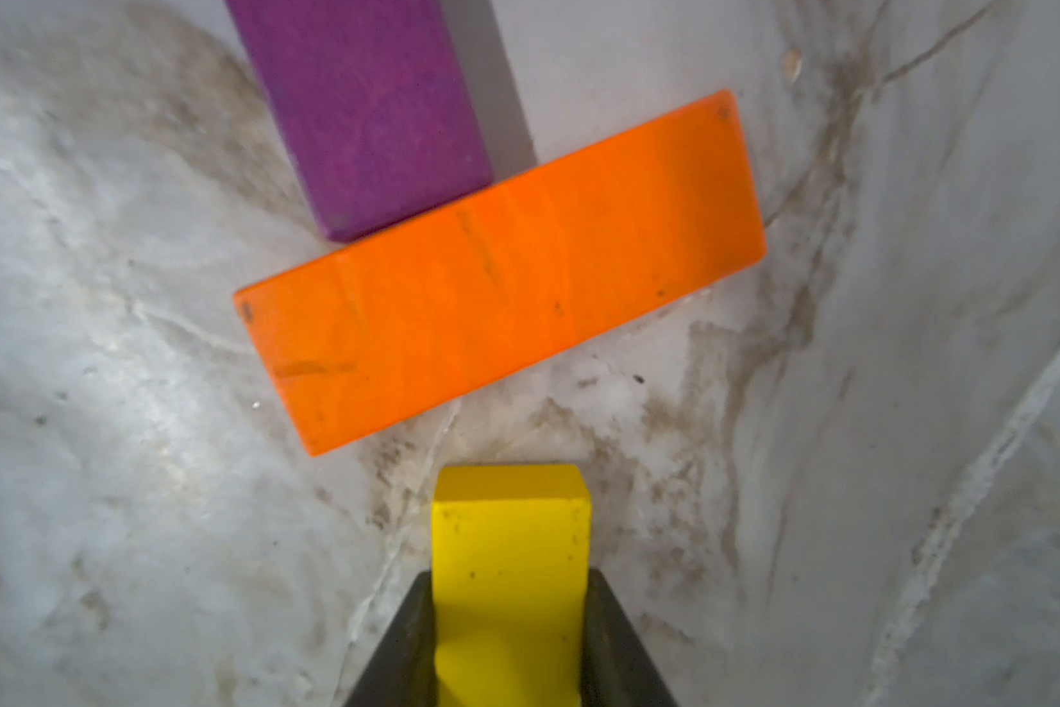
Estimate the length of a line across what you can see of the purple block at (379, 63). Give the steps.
Actual size ~ 2.8 cm
Edges: (272, 107), (449, 35)
Size in pixels = sqrt((449 - 272)**2 + (107 - 35)**2) = 191 px
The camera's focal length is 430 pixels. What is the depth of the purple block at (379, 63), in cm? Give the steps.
Depth = focal length * actual size / size in pixels = 430 * 2.8 / 191 = 6.3 cm
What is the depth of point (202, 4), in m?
0.071
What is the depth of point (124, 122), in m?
0.073
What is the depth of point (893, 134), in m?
0.093
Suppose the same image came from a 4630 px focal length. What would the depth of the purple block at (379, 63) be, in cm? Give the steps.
Depth = focal length * actual size / size in pixels = 4630 * 2.8 / 191 = 67.9 cm
